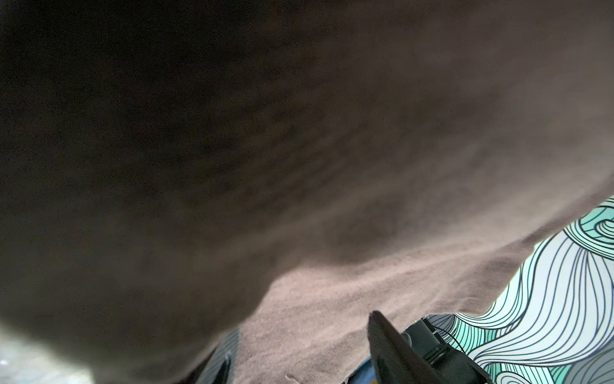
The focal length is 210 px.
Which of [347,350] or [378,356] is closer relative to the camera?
[378,356]

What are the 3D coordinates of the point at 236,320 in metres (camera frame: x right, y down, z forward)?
(-0.027, 0.047, 0.088)

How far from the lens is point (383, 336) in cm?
7.7

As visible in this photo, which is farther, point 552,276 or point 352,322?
point 552,276

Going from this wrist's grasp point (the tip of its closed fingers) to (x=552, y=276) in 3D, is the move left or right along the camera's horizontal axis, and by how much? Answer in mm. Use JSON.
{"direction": "right", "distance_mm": 567}

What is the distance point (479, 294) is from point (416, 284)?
0.096 metres

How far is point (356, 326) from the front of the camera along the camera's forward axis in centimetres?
13.5

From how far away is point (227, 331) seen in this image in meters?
0.083

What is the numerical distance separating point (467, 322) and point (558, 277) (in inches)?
9.86

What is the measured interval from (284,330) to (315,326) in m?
0.018

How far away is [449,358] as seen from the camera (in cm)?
39.1

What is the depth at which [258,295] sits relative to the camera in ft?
0.289

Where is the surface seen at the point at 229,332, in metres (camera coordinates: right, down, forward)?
(-0.029, 0.050, 0.085)

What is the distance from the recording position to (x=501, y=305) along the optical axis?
1.853 ft

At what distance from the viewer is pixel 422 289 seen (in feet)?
0.497

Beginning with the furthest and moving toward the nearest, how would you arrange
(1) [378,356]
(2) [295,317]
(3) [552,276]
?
1. (3) [552,276]
2. (2) [295,317]
3. (1) [378,356]

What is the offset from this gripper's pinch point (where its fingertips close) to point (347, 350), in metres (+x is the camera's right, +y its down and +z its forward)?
(0.031, 0.046, 0.051)

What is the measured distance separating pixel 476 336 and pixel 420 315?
669 millimetres

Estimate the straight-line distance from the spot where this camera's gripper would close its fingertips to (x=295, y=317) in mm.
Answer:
14

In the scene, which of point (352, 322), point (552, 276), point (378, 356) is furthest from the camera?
point (552, 276)

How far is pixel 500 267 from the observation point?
0.593 feet

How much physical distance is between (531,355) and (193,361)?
79.5 centimetres

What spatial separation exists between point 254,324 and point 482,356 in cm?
81.5

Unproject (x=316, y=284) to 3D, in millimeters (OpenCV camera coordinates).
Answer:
(7, 38, 101)

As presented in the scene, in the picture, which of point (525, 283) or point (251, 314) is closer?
point (251, 314)

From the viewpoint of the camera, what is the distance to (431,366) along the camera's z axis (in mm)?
388
